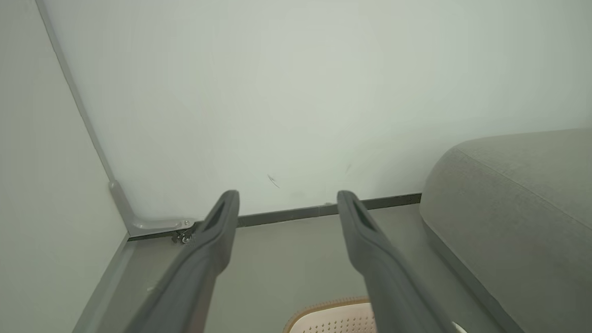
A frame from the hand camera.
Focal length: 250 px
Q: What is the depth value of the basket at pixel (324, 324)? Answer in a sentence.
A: The distance between the lens and the basket at pixel (324, 324) is 47 centimeters.
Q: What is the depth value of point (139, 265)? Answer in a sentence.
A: The distance between the lens and point (139, 265) is 75 centimeters.
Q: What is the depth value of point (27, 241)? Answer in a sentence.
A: The distance between the lens and point (27, 241) is 44 centimeters.
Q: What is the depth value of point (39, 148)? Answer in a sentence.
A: The distance between the lens and point (39, 148) is 49 centimeters.
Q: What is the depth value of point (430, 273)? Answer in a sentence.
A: The distance between the lens and point (430, 273) is 68 centimeters.
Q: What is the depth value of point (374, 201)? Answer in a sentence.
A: The distance between the lens and point (374, 201) is 93 centimeters.
